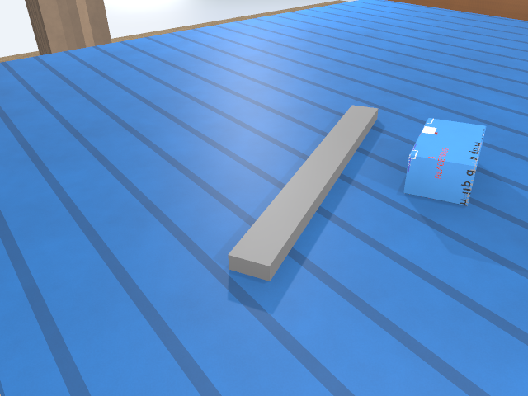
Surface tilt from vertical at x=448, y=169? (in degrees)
0
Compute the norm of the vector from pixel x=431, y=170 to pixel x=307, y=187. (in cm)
9.5
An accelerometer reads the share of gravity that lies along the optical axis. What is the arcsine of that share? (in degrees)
32
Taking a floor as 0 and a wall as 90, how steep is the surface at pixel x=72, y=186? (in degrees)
0
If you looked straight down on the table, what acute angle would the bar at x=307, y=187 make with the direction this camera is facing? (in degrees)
26
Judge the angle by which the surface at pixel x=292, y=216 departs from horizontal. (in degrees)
0
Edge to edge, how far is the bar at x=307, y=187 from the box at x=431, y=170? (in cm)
5.6
